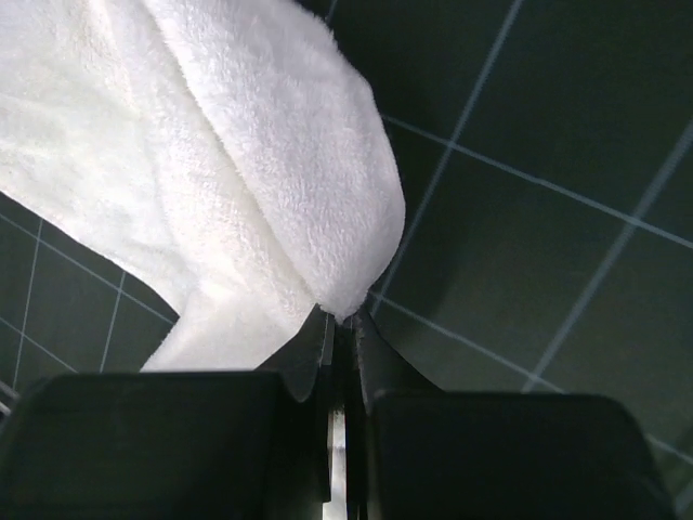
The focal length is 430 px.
Estimate the camera's range to the spot at (599, 93).
A: 0.223 metres
B: 0.119 metres
C: 0.417 metres
D: 0.781 metres
A
how far the spot at (413, 88) from the spot at (491, 131)
A: 0.033 metres
B: 0.053 metres
B
What's the spatial distance between the spot at (169, 323) and the spot at (592, 44)?
A: 0.076 metres
B: 0.352 metres
C: 0.164 metres
B
please estimate depth for the spot at (491, 131)
A: 0.075 metres
B: 0.135 metres
C: 0.245 metres
C
Is the spot at (291, 202) out past 0.21 metres from the camera?
A: No
B: Yes
A
Which is closer: the spot at (592, 44), the spot at (169, 323)?
A: the spot at (169, 323)
B: the spot at (592, 44)
B
Camera-to-spot at (413, 88) range?
A: 0.163 metres
B: 0.624 metres
C: 0.255 metres
D: 0.399 metres
C
So how far away from us is the spot at (556, 358) in this picture?
A: 0.529 metres
B: 0.256 metres
B
